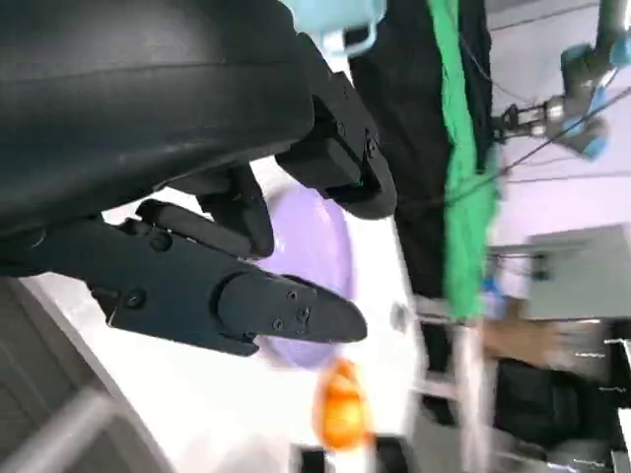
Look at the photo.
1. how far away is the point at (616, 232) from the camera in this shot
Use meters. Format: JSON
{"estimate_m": 1.354}
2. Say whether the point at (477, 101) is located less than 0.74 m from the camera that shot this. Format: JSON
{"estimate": false}
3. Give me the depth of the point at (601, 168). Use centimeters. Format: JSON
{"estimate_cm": 177.6}
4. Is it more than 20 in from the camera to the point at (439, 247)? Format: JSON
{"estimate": true}
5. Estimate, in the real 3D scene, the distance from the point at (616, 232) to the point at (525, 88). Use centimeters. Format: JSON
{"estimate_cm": 86.9}
